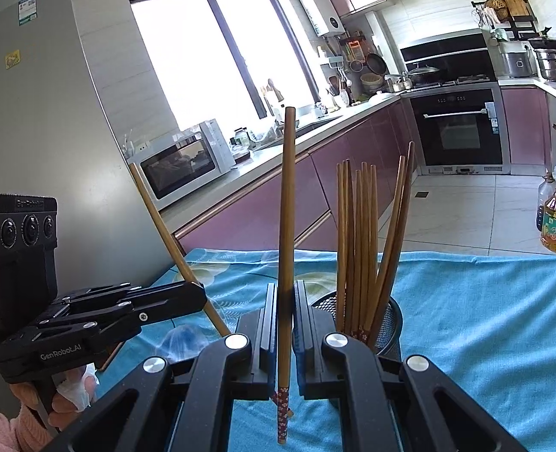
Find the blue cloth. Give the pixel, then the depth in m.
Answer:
x=496, y=316, 0.19 m
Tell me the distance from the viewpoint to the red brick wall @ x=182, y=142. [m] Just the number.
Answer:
not found
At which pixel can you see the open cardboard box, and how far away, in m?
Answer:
not in view
